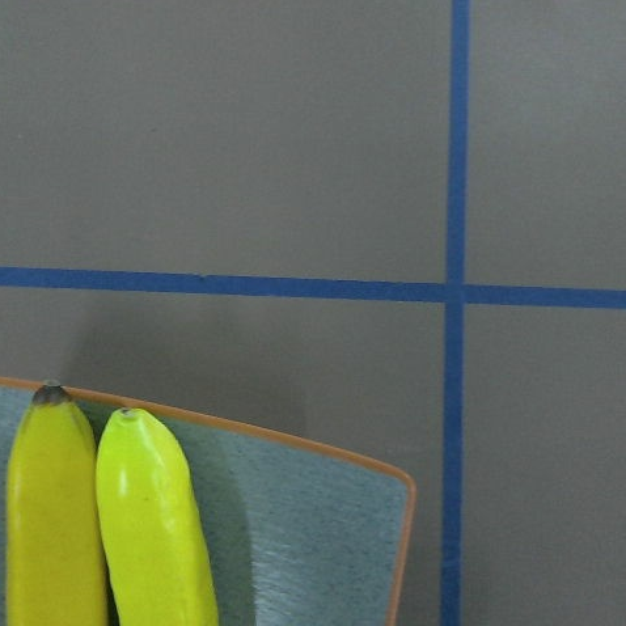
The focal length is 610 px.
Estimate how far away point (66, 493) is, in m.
0.237
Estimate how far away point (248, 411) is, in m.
0.315
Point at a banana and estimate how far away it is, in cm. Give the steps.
Position in the image: (151, 527)
Opposite edges: (101, 530), (198, 511)
Apparent size = sqrt((198 - 101)^2 + (530 - 511)^2) = 99 px
Real size ≈ 3.8 cm
Distance from the camera = focal length * real size / apparent size = 610 * 3.8 / 99 = 23.4 cm
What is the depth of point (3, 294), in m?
0.318
